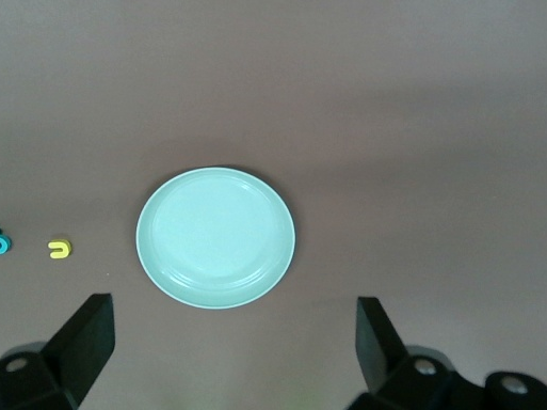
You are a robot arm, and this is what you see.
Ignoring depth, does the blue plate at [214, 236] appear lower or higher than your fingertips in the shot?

The blue plate at [214, 236] is higher in the shot.

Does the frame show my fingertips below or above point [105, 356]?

In the frame, the fingertips are above point [105, 356].

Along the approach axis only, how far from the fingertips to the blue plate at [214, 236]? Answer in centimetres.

The forward offset of the blue plate at [214, 236] from the gripper's fingertips along the tool axis is 36.6 centimeters.

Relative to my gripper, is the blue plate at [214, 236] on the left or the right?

Relative to my fingers, the blue plate at [214, 236] is on my left.

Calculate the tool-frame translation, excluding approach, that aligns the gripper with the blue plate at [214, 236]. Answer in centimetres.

In the tool frame, pointing the fingers straight at the blue plate at [214, 236] calls for a shift of 5.2 centimeters left and 8.8 centimeters down.

